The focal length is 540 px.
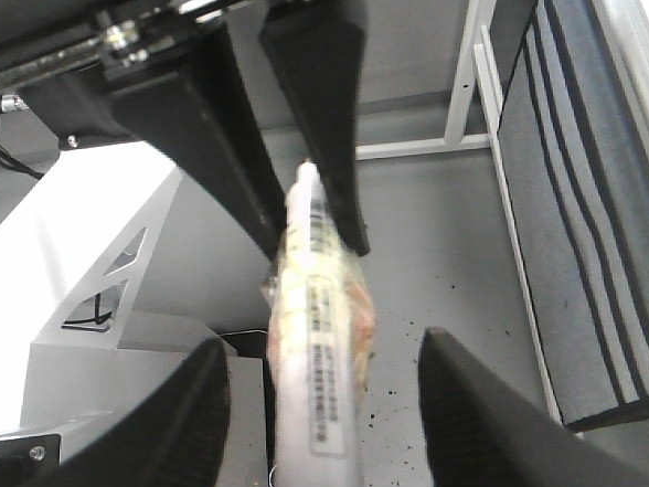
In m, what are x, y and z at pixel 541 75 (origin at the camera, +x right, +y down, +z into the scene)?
(0.218, -0.169, 0.542)

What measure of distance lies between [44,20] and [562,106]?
480mm

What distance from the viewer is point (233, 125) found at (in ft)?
0.424

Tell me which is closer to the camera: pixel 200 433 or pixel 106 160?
pixel 200 433

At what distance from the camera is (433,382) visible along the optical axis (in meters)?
0.106

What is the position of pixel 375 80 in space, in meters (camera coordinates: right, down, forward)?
(0.109, -0.347, 1.139)

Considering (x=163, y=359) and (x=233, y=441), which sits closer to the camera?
(x=163, y=359)

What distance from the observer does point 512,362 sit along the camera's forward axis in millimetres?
1067

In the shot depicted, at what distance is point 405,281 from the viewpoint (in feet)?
3.819

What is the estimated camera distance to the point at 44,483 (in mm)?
67

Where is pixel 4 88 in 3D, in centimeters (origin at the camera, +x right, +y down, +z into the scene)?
(-7.6, -3.7, 12.9)

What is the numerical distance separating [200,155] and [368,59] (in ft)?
3.348

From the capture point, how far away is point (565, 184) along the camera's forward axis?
504mm

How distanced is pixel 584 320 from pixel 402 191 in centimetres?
77.0

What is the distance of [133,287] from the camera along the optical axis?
1.751 feet

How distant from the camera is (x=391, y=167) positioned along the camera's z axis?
127.1 centimetres

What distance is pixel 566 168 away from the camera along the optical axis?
0.497 meters

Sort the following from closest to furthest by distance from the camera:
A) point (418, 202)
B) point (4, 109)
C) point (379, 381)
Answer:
point (4, 109) < point (379, 381) < point (418, 202)

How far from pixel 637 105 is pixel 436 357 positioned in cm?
29.0

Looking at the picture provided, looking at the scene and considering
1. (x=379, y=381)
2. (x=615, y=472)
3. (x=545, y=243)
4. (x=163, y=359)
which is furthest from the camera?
(x=379, y=381)

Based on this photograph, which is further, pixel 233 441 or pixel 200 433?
pixel 233 441

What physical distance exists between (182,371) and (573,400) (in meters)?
0.553

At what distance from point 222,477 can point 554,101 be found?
0.610 m
